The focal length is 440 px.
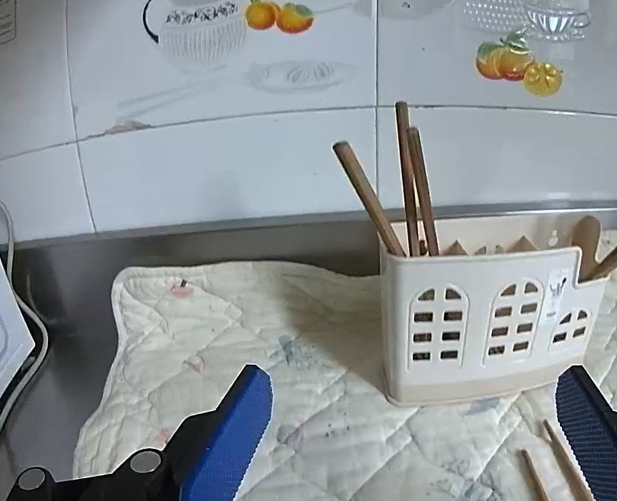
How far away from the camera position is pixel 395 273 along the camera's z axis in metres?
0.300

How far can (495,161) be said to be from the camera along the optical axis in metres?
0.430

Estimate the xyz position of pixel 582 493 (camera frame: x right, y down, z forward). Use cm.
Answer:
(18.3, 17.7, 23.2)

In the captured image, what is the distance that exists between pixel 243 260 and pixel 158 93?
0.194 meters

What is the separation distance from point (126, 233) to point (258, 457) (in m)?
0.285

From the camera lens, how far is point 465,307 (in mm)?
305

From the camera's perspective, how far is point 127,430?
1.125ft

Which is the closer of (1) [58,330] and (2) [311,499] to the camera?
(2) [311,499]

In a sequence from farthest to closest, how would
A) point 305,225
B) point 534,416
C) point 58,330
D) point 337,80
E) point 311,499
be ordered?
point 58,330, point 305,225, point 337,80, point 534,416, point 311,499

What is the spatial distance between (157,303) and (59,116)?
0.237 metres

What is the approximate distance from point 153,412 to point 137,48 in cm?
34.5

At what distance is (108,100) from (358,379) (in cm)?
37.7

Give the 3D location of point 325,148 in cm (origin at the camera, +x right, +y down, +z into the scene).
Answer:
(1.5, -10.1, 43.3)

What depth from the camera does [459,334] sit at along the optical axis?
0.317m

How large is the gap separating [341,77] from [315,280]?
0.202 meters

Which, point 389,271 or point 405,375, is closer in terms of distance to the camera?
point 389,271

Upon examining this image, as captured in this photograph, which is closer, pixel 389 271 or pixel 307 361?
pixel 389 271

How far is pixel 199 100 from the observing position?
1.359 feet

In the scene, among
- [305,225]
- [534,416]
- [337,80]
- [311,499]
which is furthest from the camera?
[305,225]

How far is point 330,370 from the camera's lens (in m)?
0.401

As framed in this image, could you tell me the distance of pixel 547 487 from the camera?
0.246m

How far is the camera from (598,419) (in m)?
0.077

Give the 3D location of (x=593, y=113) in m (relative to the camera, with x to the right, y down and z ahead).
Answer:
(0.308, -0.158, 0.398)
